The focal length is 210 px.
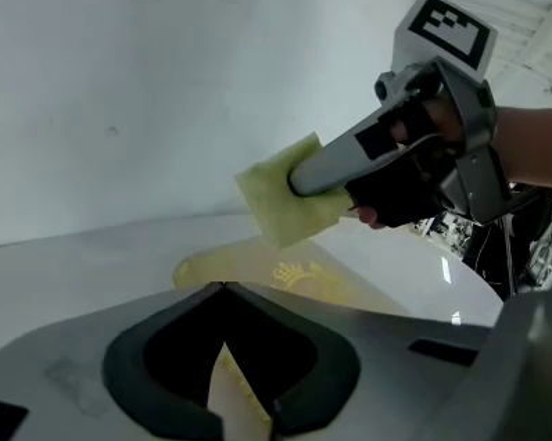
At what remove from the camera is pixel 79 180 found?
0.493ft

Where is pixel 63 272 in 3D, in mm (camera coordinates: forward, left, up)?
(135, 193, -61)

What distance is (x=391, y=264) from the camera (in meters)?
0.43

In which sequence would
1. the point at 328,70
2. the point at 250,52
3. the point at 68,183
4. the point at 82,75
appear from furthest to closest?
the point at 328,70 → the point at 250,52 → the point at 68,183 → the point at 82,75

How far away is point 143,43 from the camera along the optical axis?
13.0 centimetres

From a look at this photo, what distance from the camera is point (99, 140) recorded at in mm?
148

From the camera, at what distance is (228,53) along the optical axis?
21.2 cm

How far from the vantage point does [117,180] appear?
0.610ft

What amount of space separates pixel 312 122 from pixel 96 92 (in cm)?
45.9

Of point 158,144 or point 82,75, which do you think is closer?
point 82,75

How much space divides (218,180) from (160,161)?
11.3 centimetres

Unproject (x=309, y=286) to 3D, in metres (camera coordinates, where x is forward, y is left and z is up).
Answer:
(0.202, -0.033, -0.061)

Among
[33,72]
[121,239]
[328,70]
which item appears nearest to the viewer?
[33,72]

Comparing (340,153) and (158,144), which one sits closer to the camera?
(340,153)

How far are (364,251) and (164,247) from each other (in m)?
0.37

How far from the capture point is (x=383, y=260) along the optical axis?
0.43 metres

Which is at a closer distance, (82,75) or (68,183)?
(82,75)

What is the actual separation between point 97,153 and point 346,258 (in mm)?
390

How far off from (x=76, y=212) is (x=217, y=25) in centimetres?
28.0

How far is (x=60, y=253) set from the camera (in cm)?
14.5

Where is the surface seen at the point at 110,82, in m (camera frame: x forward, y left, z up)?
(0.127, 0.150, 0.127)

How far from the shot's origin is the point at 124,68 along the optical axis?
0.13 metres

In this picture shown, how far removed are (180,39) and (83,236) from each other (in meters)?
0.25
